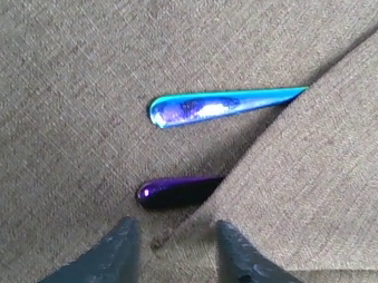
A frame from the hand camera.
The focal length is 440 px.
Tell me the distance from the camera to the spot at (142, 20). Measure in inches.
6.1 inches
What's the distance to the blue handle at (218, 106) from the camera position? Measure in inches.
6.7 inches
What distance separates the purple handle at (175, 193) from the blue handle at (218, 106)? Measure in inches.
1.5 inches
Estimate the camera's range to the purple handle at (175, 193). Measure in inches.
6.3 inches
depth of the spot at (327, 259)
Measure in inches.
7.3 inches
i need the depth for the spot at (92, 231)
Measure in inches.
6.0 inches
